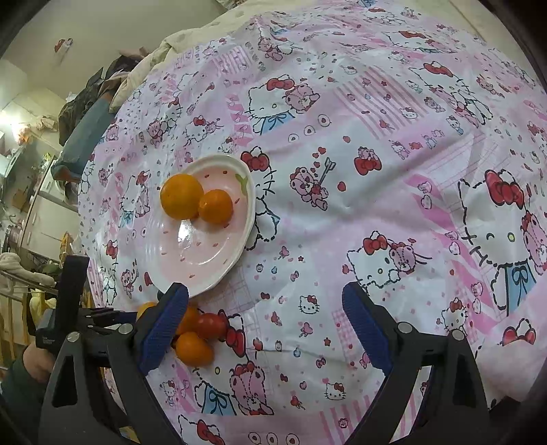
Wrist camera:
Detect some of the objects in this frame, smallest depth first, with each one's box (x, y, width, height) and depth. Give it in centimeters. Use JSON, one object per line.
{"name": "orange fruit", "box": [175, 332, 39, 35], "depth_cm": 18.8}
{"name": "red tomato", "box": [193, 313, 34, 27], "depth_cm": 19.9}
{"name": "orange fruit", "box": [176, 305, 24, 30], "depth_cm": 21.7}
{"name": "orange fruit", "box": [199, 189, 34, 36], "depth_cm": 23.9}
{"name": "orange fruit", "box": [160, 174, 44, 46], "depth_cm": 25.7}
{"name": "pink plate", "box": [144, 155, 111, 142], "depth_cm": 26.7}

